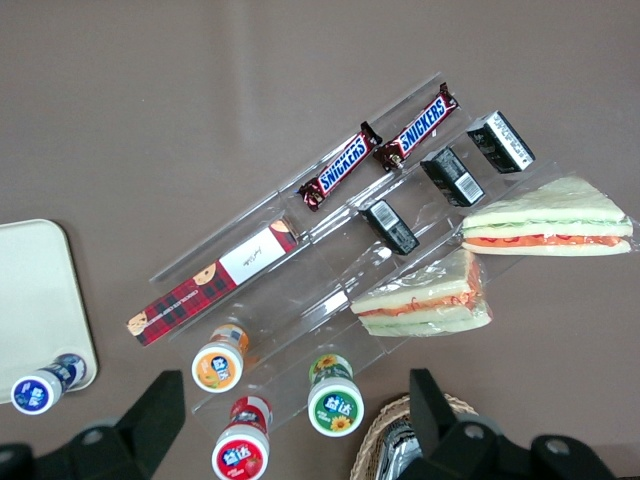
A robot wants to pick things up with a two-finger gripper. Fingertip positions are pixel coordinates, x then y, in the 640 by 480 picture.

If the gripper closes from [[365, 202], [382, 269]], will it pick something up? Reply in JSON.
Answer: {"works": false, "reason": "slips"}

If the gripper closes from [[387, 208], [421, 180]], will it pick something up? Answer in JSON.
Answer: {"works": false, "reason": "finger_hits_object"}

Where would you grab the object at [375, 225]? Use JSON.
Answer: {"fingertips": [[370, 240], [403, 212]]}

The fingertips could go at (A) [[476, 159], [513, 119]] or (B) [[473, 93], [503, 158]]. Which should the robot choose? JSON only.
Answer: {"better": "A", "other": "finger_hits_object"}

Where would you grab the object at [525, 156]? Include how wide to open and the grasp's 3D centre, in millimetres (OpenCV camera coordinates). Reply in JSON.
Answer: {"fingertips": [[477, 157], [522, 135]], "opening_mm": 64, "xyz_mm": [224, -120, 489]}

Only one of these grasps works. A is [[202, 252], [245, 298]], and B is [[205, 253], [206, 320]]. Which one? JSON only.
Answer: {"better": "A", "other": "blocked"}

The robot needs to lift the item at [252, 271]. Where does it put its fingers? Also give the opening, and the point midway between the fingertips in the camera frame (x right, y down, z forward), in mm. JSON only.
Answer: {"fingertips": [[188, 269], [244, 293]], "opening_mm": 79, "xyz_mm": [-143, 54, 508]}

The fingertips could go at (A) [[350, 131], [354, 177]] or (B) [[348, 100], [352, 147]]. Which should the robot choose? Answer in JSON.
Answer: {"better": "A", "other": "finger_hits_object"}

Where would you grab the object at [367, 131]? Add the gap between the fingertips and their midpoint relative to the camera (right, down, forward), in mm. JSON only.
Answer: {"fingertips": [[326, 155], [352, 181]], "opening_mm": 53, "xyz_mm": [22, -106, 564]}

